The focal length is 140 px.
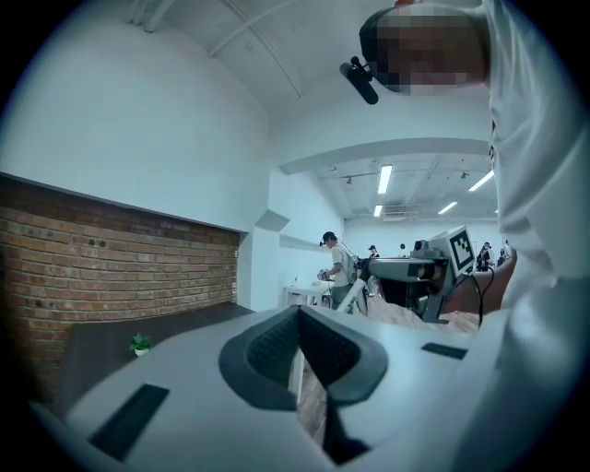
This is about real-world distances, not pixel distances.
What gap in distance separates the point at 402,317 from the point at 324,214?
2.87 meters

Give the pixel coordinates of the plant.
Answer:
(139,345)

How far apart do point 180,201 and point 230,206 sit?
40.8 centimetres

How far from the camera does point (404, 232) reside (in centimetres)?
446.5

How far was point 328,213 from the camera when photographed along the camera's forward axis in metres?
3.64

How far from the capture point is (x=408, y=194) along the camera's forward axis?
3.52m

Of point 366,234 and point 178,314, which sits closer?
point 178,314

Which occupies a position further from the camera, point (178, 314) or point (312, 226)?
point (312, 226)

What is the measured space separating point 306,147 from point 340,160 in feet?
1.17

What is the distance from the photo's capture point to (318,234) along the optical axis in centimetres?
288.4

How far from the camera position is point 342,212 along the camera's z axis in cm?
509.8

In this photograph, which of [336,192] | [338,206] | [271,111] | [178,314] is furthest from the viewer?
[338,206]

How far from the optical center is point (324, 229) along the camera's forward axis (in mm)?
3281

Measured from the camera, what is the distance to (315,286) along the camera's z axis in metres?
2.02

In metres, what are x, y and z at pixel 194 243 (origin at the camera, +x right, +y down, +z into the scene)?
(-0.761, 0.053, 0.911)

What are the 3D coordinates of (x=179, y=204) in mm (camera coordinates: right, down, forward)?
(-726, -204, 712)

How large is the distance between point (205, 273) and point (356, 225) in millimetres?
5360

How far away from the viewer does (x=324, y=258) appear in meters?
3.66
